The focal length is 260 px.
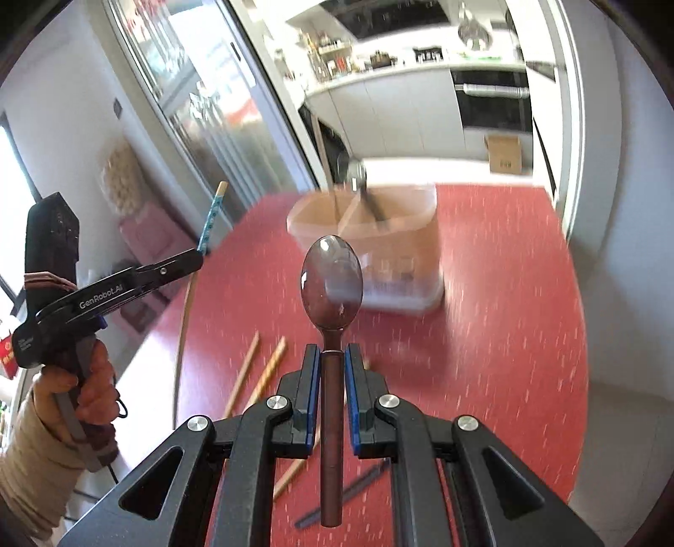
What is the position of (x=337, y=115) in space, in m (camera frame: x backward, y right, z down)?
(-1.887, 0.061, -1.491)

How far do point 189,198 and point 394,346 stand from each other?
1.205m

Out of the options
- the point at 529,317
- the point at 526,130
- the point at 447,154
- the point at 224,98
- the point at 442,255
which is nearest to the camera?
the point at 529,317

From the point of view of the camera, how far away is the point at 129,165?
1039 millimetres

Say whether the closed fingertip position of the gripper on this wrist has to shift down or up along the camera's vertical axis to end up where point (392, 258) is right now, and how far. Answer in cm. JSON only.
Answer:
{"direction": "up", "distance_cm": 6.4}

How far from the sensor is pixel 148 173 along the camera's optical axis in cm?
116.5

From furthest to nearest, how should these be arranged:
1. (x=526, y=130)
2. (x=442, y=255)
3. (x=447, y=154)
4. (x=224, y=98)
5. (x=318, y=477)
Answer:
(x=447, y=154) > (x=526, y=130) > (x=224, y=98) > (x=442, y=255) > (x=318, y=477)

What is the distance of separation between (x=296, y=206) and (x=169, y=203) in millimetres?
1441

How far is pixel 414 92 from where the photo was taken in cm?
137.7

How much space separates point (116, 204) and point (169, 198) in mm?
347

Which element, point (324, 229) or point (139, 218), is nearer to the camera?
point (324, 229)

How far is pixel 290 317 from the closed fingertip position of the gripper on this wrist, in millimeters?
245

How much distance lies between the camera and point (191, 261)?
19.1 centimetres

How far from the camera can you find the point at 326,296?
126 mm

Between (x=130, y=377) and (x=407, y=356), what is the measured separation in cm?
54.9

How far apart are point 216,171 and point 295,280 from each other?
3.038 feet

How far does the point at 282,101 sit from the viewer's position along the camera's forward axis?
0.523m

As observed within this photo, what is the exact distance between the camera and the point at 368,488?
0.599ft

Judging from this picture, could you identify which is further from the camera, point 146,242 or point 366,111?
point 366,111

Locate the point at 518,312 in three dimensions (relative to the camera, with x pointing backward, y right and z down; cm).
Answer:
(-24.0, 21.6, 2.8)

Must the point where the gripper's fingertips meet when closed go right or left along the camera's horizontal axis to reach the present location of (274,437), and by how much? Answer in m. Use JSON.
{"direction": "left", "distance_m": 0.018}

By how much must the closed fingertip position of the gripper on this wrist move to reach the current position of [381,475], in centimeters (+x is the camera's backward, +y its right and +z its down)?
(-5.9, 4.5, 13.5)

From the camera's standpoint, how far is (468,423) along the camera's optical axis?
6.4 cm

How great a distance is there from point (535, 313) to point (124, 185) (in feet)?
5.716

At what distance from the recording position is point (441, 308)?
28.8 centimetres

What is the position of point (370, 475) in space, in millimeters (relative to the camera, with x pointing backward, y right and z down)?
(-192, 37, 174)

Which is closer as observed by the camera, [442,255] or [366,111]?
[442,255]
